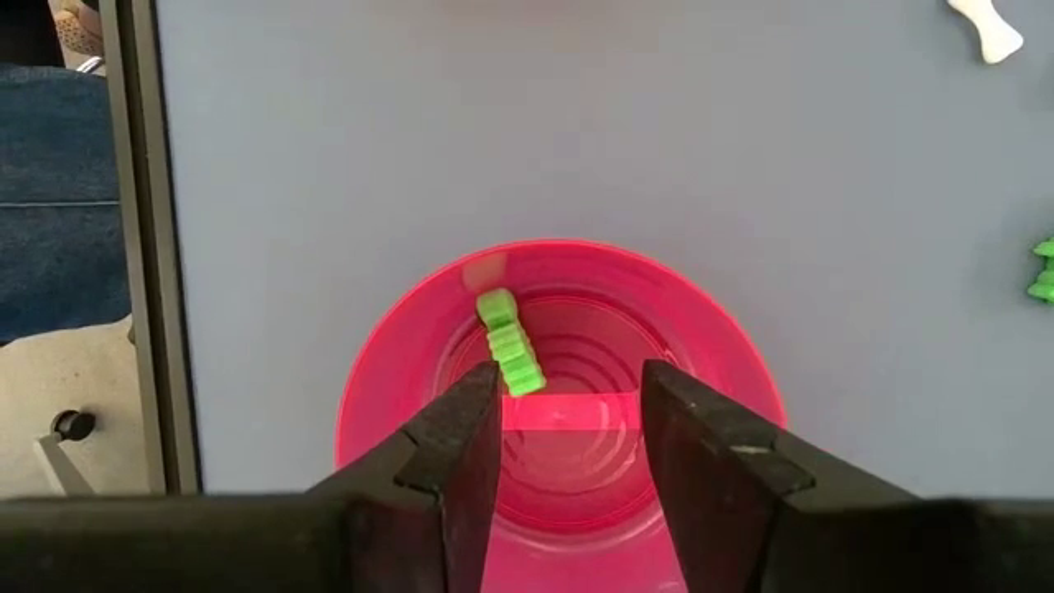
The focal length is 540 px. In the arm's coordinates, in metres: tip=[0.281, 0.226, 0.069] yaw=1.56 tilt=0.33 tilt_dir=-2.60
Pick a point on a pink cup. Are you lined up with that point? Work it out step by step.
Pink cup: pixel (613, 313)
Where the gripper would land: (594, 334)
Offset right in the image ≈ 0.006 m
Offset up in the image ≈ 0.006 m
Image right, in the arm's axes = (cos(yaw), sin(yaw)) = (cos(1.56), sin(1.56)) = (0.011, 1.000)
Image up, in the arm's axes = (-sin(yaw), cos(yaw)) = (-1.000, 0.011)
Move = offset right * image right + offset up * image up = 0.006 * (0.011, 1.000) + 0.006 * (-1.000, 0.011) = (-0.006, 0.006) m
New position = tip + move = (0.281, 0.226) + (-0.006, 0.006) = (0.275, 0.232) m
Length of the move = sqrt((-0.006)^2 + 0.006^2) = 0.008 m
Lined up (within 0.02 m)? 0.008 < 0.02, so yes
